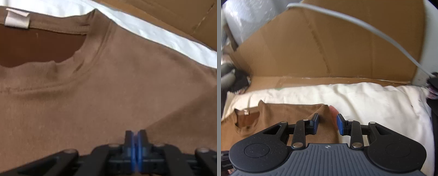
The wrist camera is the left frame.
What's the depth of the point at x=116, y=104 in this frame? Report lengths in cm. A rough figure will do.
17
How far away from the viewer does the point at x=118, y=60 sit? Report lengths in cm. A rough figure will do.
20
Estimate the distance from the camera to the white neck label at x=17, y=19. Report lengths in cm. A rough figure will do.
18
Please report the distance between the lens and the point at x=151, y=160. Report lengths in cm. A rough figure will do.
9
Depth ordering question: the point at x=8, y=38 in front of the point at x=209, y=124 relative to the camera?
yep
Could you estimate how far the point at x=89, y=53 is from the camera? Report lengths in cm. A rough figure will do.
20
